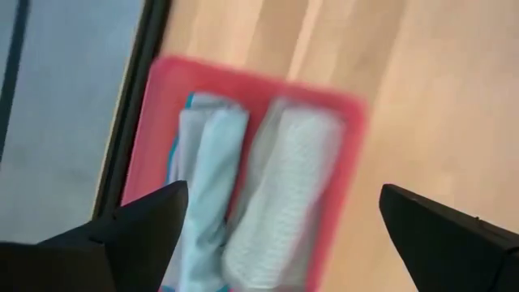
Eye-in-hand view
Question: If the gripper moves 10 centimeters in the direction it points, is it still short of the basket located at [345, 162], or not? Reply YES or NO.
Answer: YES

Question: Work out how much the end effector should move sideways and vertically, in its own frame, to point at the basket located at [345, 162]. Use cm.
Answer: The alignment correction needed for the basket located at [345, 162] in the end effector's frame is 7.3 centimeters to the right and 4.8 centimeters down.

